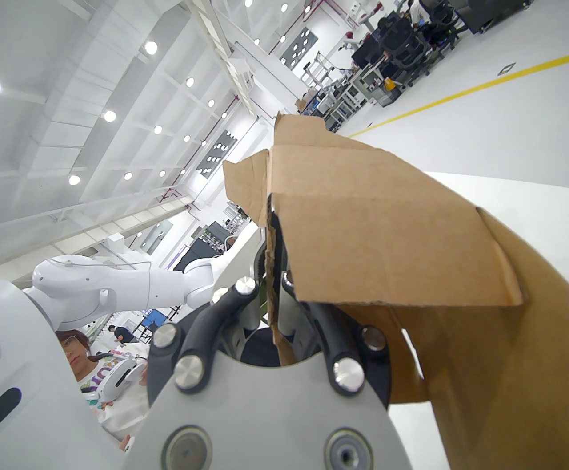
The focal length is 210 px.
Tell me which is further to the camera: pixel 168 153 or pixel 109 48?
pixel 168 153

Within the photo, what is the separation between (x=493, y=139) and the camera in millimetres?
1182

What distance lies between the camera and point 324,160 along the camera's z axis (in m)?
0.106

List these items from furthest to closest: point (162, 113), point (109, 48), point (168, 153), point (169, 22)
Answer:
point (168, 153) → point (162, 113) → point (169, 22) → point (109, 48)

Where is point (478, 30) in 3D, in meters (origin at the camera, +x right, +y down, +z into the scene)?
(2.416, -2.309, 2.156)

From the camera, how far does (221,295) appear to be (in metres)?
0.083

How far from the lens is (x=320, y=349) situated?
64 mm

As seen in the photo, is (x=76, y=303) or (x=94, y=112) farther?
(x=94, y=112)

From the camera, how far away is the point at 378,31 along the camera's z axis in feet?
9.043

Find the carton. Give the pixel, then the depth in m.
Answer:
[377,250], 0.069 m

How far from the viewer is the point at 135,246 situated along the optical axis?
19.361ft

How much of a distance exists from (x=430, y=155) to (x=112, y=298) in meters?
2.085

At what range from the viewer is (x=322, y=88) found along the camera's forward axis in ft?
15.219

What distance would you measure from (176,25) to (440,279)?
5.268 metres

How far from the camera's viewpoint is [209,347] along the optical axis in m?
0.063

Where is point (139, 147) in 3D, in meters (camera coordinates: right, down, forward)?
(-3.300, -1.822, 4.964)

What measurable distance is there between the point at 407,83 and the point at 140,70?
15.189 ft

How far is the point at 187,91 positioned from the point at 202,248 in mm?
3788
